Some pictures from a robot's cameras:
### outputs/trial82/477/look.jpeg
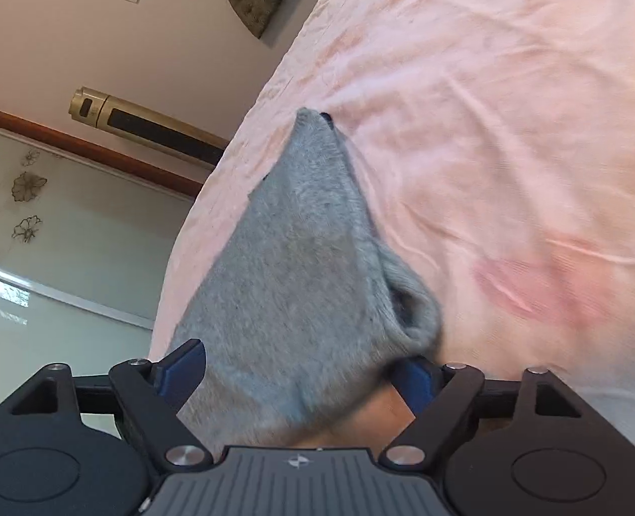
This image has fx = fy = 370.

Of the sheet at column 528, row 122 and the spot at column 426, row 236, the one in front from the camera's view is the sheet at column 528, row 122.
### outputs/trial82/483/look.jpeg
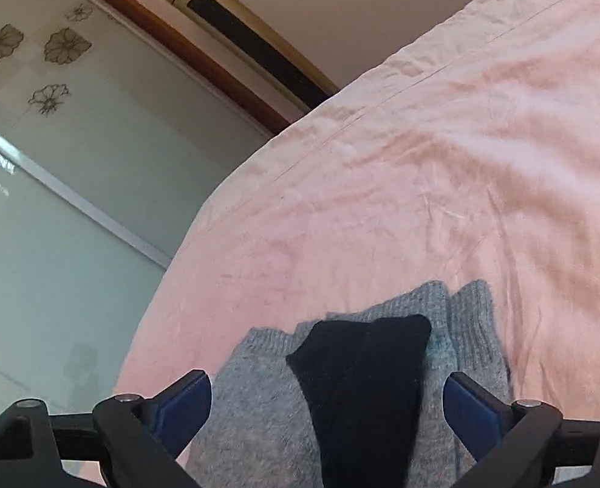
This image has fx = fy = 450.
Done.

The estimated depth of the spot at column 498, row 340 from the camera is 202 millimetres.
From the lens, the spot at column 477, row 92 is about 365 millimetres away.
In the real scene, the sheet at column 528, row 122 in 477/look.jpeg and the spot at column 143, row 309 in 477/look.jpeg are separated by 1229 millimetres, point to point.
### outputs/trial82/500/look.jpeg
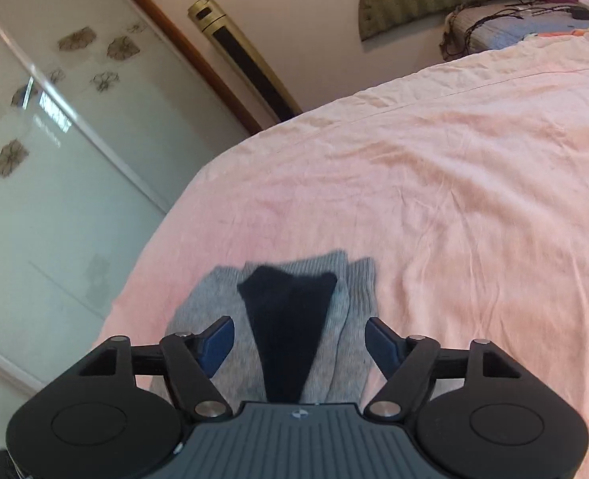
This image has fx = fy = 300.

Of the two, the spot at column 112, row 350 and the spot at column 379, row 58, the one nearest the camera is the spot at column 112, row 350.
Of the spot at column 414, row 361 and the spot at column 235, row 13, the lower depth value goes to the spot at column 414, row 361.
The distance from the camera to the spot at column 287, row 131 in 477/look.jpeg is 395 millimetres.
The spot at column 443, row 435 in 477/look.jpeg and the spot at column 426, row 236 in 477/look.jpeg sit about 111 millimetres from each other.
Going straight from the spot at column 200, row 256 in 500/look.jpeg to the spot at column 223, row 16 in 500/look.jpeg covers 1095 millimetres.
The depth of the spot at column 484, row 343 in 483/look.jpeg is 202 millimetres.
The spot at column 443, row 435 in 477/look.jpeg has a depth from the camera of 65 millimetres.
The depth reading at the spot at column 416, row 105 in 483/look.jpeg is 442 millimetres.
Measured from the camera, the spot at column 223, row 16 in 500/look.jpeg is 966 millimetres away.
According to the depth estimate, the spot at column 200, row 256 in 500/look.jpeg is 468 millimetres from the camera.
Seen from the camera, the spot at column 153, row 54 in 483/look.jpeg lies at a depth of 1487 millimetres.
